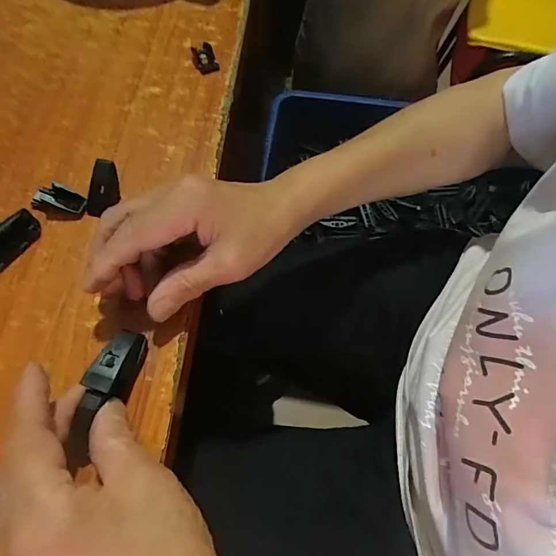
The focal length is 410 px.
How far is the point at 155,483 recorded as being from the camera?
0.197 metres

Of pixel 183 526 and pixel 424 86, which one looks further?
pixel 424 86

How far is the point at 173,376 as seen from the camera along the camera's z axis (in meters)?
0.260

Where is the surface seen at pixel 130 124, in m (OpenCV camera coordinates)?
(-0.129, -0.134, 0.361)

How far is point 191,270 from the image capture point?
0.254 m

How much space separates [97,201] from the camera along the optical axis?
0.314m

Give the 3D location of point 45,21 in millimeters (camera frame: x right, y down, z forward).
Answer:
(-239, -264, 425)

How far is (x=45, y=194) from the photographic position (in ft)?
1.046

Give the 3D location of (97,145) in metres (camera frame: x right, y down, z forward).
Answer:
(-0.152, -0.112, 0.348)

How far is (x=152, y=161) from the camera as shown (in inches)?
13.49

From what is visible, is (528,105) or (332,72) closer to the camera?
(528,105)

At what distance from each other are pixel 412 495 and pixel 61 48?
1.649 ft

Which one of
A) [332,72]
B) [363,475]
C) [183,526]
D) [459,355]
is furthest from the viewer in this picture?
[332,72]

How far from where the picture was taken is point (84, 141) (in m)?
0.350

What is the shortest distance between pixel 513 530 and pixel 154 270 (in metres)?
0.250

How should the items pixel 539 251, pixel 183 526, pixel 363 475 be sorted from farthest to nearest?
pixel 363 475 > pixel 539 251 > pixel 183 526

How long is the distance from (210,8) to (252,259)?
1.081 ft

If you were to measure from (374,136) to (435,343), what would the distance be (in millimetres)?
164

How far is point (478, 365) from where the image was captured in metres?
0.247

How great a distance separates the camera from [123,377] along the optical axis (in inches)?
9.78

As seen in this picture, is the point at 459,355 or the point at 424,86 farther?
the point at 424,86

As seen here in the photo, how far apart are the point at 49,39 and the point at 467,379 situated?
0.483 metres

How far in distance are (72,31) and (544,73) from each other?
1.406 feet
